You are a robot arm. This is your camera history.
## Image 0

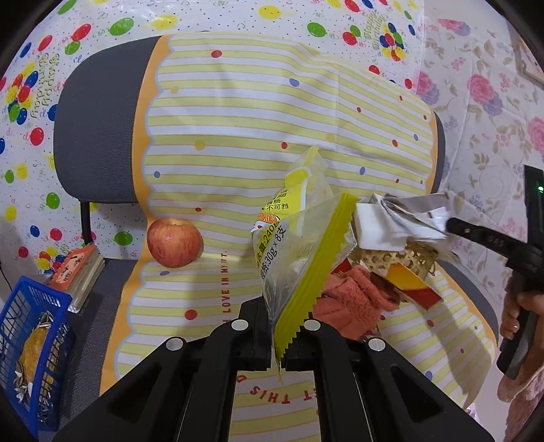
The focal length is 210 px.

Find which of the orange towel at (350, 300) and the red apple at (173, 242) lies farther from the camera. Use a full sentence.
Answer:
Of the pair the orange towel at (350, 300) and the red apple at (173, 242), the one farther out is the red apple.
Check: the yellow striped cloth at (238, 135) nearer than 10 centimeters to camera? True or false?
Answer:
False
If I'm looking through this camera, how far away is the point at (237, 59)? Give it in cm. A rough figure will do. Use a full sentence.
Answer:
The distance from the camera to the point at (237, 59) is 21 centimeters.
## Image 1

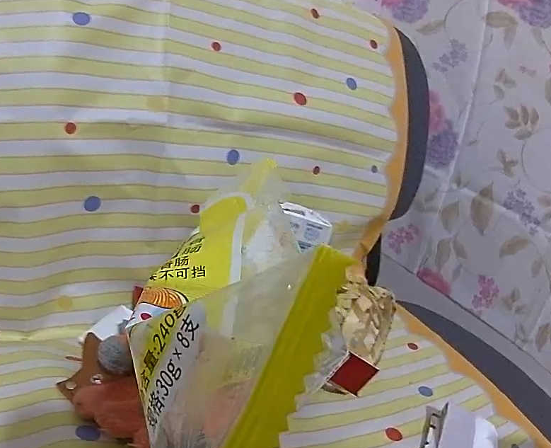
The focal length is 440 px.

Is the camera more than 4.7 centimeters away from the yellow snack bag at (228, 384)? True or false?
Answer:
True
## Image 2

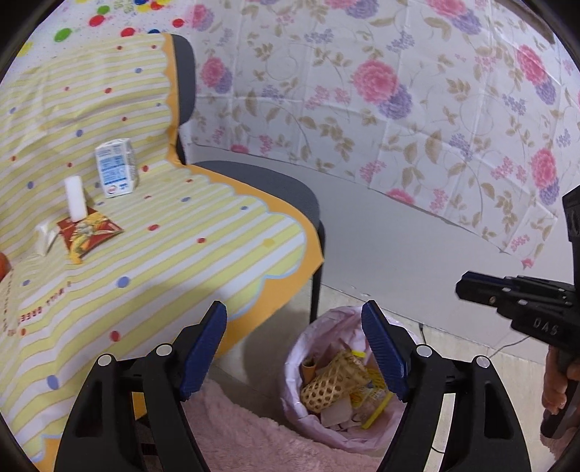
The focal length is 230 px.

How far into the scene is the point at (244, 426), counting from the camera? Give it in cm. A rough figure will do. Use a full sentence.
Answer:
Relative to the camera, the point at (244, 426) sits at a depth of 19 centimeters.
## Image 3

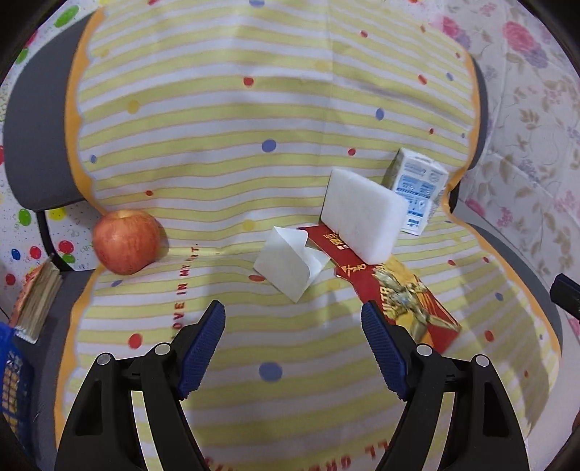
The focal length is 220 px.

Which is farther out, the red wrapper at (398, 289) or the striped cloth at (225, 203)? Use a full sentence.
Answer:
Comparing how far the red wrapper at (398, 289) and the striped cloth at (225, 203) are from the camera, the farther is the striped cloth.
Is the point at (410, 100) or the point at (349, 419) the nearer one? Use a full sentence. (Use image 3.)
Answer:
Of the point at (349, 419) and the point at (410, 100), the one nearer the lens is the point at (349, 419).
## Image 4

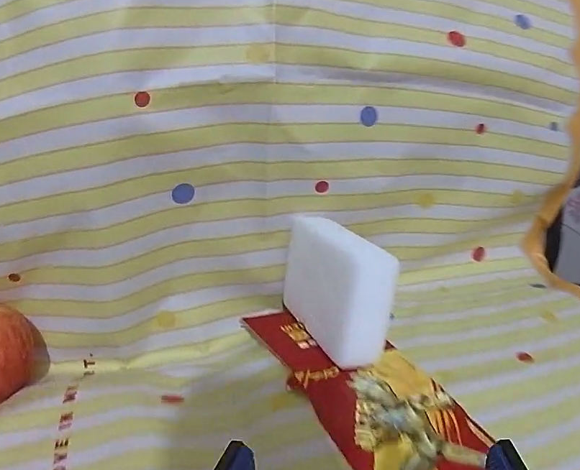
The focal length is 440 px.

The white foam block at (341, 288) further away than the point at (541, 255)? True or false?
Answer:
False
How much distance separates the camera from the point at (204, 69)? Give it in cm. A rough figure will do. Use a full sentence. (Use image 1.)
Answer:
The estimated depth of the point at (204, 69) from the camera is 38 centimeters.
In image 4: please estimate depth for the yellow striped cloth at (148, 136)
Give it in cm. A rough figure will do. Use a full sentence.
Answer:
Judging by eye, the yellow striped cloth at (148, 136) is 26 centimeters from the camera.
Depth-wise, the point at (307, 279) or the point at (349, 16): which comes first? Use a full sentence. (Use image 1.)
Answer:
Of the point at (349, 16) and the point at (307, 279), the one nearer the lens is the point at (307, 279).
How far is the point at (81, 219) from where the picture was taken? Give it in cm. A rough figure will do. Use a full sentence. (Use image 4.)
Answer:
The z-distance from the camera to the point at (81, 219) is 27 centimeters.
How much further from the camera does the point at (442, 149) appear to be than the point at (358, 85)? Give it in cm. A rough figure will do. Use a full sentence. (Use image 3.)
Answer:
Subtracting the depth of the point at (358, 85) from that of the point at (442, 149) gives 8 centimeters.
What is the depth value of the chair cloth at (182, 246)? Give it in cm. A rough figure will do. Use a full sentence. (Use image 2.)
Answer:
The camera is separated from the chair cloth at (182, 246) by 23 centimeters.
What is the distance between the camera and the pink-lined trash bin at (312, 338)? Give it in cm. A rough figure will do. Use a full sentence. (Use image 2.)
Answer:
The distance between the lens and the pink-lined trash bin at (312, 338) is 37 centimeters.
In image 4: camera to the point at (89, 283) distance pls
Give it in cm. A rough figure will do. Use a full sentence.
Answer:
The range from the camera to the point at (89, 283) is 29 centimeters.
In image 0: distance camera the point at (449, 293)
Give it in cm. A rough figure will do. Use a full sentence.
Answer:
Relative to the camera, the point at (449, 293) sits at a depth of 28 centimeters.
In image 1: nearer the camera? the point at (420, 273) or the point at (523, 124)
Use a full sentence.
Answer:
Measured from the camera, the closer of the point at (420, 273) and the point at (523, 124) is the point at (523, 124).
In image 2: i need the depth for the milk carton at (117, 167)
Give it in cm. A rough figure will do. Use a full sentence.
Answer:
The camera is separated from the milk carton at (117, 167) by 31 centimeters.
